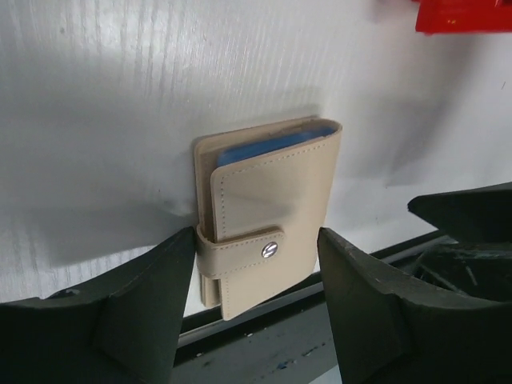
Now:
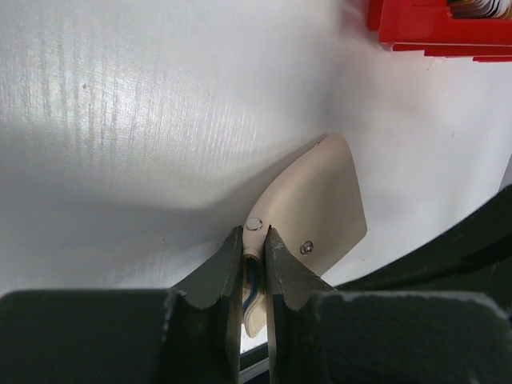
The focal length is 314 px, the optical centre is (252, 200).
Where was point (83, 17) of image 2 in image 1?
out of view
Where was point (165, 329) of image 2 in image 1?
on the gripper
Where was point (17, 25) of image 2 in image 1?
out of view
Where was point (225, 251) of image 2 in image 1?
on the gripper
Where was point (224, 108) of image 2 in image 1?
[223, 56]
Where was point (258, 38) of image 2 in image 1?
out of view
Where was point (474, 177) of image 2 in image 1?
out of view
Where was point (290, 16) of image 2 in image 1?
out of view
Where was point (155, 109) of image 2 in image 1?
[144, 57]
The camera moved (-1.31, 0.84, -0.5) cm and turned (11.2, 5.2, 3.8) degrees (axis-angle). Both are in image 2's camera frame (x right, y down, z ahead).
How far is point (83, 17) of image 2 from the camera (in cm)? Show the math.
Match in image 1: out of view, so can't triangulate
Depth ≈ 8.8 cm
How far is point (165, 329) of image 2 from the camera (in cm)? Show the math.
Match in image 1: it moves with the camera, so can't triangulate
Depth ≈ 3.2 cm
